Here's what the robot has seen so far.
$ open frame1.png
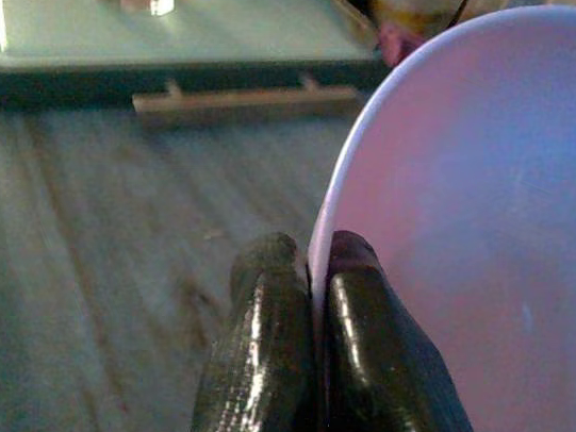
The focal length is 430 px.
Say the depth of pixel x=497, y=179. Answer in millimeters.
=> 126
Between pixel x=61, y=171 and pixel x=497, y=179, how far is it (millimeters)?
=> 172
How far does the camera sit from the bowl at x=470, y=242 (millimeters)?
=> 126
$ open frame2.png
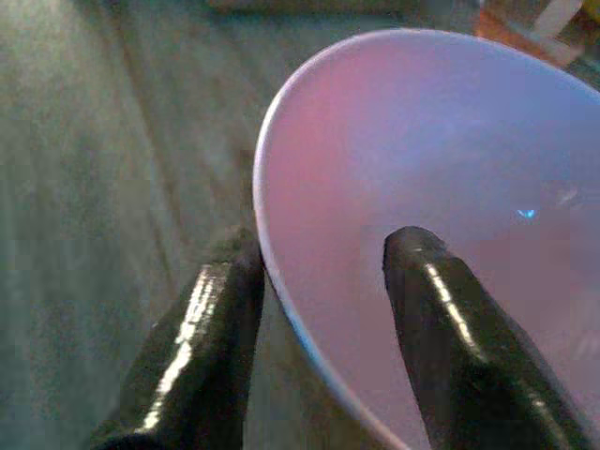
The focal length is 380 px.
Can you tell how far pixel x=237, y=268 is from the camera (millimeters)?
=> 74
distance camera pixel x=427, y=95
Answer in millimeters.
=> 144
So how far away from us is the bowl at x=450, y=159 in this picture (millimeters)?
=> 155
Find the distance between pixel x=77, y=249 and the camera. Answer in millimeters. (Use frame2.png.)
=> 120
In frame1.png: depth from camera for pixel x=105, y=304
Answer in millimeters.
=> 148
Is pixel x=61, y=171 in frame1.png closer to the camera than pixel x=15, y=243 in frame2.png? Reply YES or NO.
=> NO
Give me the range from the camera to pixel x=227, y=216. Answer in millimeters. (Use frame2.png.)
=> 137
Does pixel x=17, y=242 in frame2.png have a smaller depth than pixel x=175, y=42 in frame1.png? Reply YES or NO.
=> YES
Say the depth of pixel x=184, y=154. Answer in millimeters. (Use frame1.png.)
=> 212
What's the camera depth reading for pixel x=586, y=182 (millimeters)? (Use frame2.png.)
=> 149
